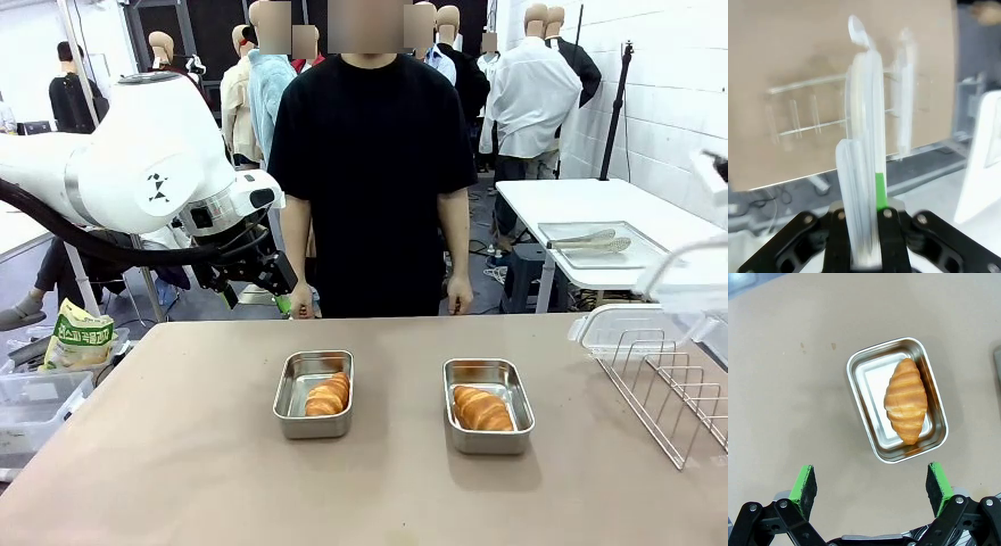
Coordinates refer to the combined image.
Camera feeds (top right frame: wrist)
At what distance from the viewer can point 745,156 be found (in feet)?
1.27

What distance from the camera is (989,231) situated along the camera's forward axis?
3.660 ft

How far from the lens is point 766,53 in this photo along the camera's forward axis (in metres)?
0.34

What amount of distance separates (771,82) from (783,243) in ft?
1.14

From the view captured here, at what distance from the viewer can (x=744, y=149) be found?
0.38 m

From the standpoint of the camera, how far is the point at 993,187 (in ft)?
2.82

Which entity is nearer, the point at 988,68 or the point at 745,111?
the point at 745,111

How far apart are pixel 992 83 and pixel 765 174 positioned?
222.6cm

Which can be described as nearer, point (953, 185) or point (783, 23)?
point (783, 23)

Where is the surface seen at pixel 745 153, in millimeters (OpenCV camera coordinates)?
(-250, 34, 384)

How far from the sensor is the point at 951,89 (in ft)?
1.73

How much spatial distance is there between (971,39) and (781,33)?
181.5cm

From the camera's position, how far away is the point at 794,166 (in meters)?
0.44

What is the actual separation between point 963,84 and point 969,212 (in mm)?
1185

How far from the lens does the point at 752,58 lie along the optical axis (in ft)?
1.08

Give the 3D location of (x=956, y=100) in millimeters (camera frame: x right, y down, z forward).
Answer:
(809, -320, 1676)

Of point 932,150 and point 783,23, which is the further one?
point 932,150
